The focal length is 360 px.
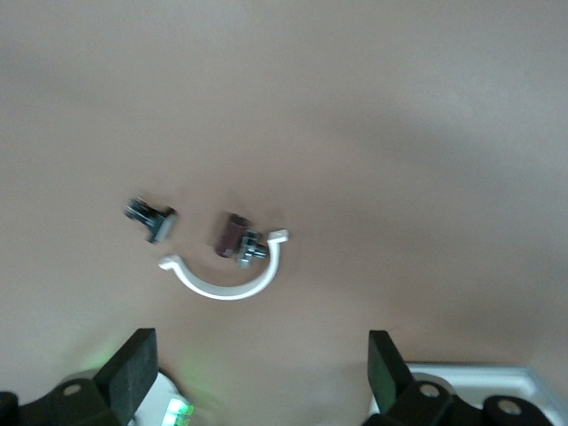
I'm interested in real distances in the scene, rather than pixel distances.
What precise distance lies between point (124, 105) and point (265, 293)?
349mm

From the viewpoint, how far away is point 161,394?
25.83 inches

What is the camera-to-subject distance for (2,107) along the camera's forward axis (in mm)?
466

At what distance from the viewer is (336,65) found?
44.3 centimetres

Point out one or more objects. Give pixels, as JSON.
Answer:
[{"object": "ring", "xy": [228, 293]}]

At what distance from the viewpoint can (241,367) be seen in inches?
26.18

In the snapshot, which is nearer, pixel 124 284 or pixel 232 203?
pixel 232 203

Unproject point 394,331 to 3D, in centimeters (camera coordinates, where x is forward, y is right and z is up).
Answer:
(62.7, 19.4, -20.8)

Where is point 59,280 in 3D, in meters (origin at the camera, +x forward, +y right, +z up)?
(0.583, -0.366, -0.111)

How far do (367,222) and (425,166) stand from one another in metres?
0.113

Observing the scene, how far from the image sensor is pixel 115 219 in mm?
535

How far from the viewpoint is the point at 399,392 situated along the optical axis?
11.4 centimetres

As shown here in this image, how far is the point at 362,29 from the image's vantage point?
0.425 metres

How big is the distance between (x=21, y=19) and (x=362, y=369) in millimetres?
735

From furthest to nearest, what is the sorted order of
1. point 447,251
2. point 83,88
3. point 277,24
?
point 447,251
point 83,88
point 277,24

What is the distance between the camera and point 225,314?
2.006ft

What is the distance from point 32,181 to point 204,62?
30.3 cm

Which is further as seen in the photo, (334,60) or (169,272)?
(169,272)
